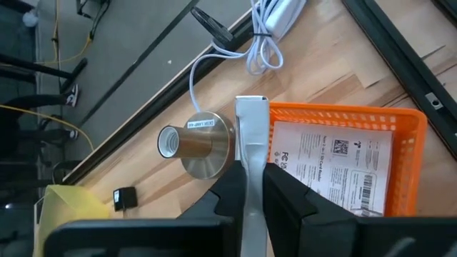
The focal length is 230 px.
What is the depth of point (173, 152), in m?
0.288
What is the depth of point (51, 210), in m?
0.578
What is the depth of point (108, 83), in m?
2.563
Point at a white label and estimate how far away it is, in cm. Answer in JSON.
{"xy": [335, 157], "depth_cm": 24.1}
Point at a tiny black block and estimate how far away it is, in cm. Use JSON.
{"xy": [124, 195], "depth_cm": 43.8}
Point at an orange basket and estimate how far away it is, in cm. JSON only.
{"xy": [402, 121], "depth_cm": 18.3}
